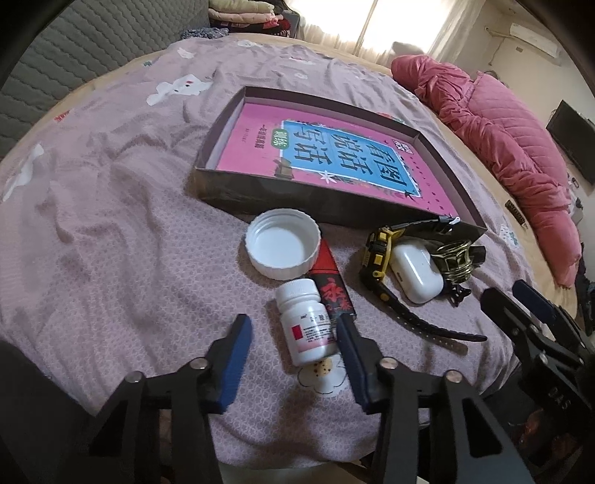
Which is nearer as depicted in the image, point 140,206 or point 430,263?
point 140,206

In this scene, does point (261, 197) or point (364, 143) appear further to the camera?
point (364, 143)

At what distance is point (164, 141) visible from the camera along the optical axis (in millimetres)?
202

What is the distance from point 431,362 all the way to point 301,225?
0.144m

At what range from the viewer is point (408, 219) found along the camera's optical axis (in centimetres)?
17.6

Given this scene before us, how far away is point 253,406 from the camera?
108mm

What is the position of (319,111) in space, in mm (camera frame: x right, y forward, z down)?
(37, 291, -224)

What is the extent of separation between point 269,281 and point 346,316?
58mm

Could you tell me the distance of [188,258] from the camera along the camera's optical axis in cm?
13.4

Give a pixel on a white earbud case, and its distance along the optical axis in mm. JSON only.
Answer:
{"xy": [417, 274], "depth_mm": 169}

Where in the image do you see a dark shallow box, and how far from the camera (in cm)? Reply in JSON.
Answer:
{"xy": [298, 201], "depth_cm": 16.3}

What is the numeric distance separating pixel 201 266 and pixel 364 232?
13.6 centimetres

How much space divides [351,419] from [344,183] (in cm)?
19.7

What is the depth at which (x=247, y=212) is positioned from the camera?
170 mm

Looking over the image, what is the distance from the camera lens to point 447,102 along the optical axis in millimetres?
572

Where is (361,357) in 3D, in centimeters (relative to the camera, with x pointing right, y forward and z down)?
(2.6, 8.2, 3.8)

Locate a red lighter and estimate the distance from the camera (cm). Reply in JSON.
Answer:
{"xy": [331, 287], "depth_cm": 14.9}

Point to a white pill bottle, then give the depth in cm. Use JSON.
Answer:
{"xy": [309, 328], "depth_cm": 11.5}

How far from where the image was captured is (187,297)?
0.125 m

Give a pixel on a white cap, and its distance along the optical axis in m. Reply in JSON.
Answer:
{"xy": [283, 248], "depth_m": 0.147}

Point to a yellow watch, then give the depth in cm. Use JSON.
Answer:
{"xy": [379, 250], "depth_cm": 15.2}

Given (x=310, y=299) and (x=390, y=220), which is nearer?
(x=310, y=299)

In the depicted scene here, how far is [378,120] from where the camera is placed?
0.300 m
